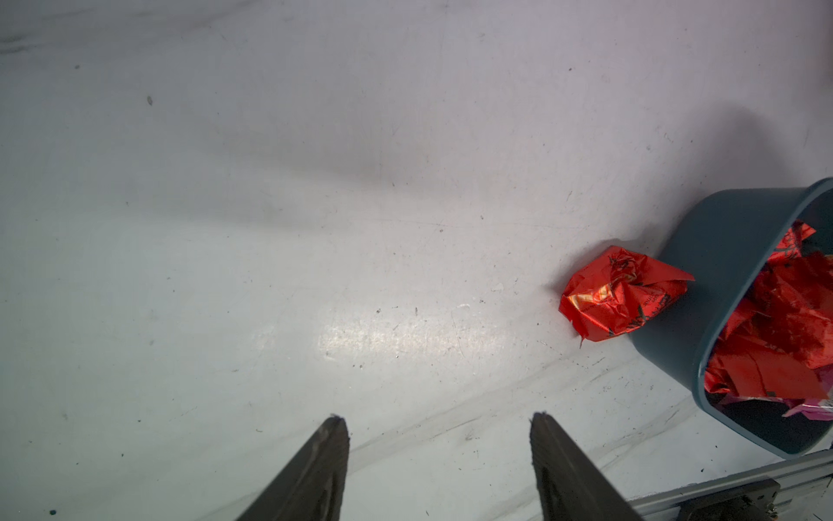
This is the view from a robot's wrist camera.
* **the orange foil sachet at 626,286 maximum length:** 7 cm
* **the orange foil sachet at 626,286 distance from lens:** 20 cm
